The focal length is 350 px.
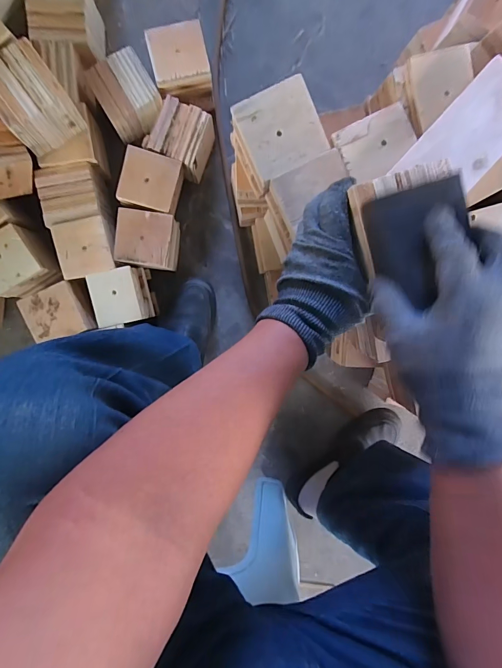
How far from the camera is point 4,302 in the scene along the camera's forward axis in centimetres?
67.2

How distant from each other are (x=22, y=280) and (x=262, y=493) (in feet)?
1.901

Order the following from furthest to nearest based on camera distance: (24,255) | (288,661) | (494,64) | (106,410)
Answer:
1. (24,255)
2. (494,64)
3. (288,661)
4. (106,410)

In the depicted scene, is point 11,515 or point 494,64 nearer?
point 11,515

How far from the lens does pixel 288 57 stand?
26.52 inches

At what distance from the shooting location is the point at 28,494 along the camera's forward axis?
20.0 centimetres

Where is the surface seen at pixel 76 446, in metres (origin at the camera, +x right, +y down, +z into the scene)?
(-0.110, 0.071, 0.221)

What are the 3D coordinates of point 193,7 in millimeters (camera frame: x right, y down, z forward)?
(-110, -623, 669)

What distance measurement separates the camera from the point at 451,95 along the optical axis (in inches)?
16.78

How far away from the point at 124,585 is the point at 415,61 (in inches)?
22.60

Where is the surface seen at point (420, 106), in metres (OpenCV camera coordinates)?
(0.206, -0.277, 0.426)

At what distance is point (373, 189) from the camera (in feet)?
1.046

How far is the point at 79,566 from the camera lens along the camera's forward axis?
0.530 ft

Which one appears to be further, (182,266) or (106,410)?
(182,266)

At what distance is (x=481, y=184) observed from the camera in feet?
1.444

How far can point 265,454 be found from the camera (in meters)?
0.728

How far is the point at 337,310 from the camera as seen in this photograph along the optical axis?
1.103 feet

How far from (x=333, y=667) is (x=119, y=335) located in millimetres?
403

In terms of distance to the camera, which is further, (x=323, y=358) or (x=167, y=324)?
(x=323, y=358)

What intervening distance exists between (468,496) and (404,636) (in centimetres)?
19.8

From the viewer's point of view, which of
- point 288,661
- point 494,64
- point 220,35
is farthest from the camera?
point 220,35

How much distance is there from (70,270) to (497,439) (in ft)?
2.035

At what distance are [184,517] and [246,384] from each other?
0.101m
